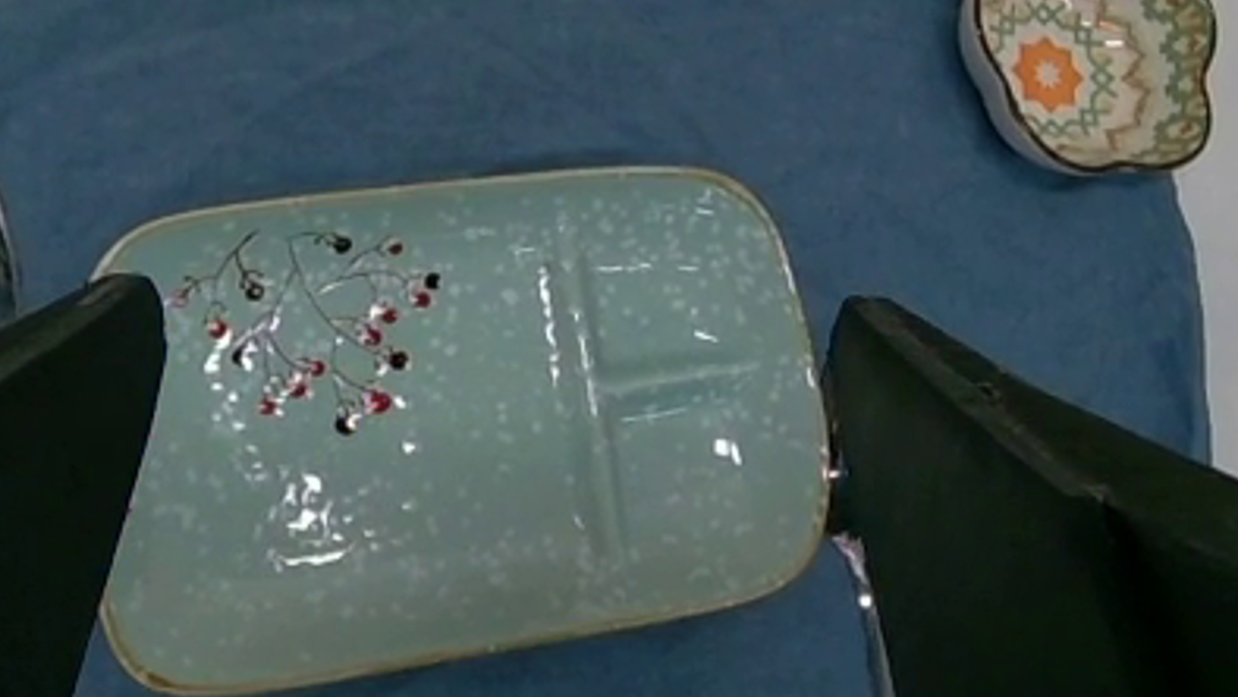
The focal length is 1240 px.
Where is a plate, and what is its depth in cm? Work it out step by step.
Position in the image: (472, 416)
Edge pixels: (422, 186), (480, 650)
Apparent size = √((480 − 422)² + (650 − 186)²) = 468 px
True size ≈ 13.6 cm
Distance from the camera = focal length × true size / apparent size = 1240 × 13.6 / 468 = 36.0 cm
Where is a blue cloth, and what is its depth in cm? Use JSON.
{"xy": [146, 51], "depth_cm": 38.1}
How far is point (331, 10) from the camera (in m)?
0.397
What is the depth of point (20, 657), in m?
0.110
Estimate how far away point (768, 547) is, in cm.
37.5
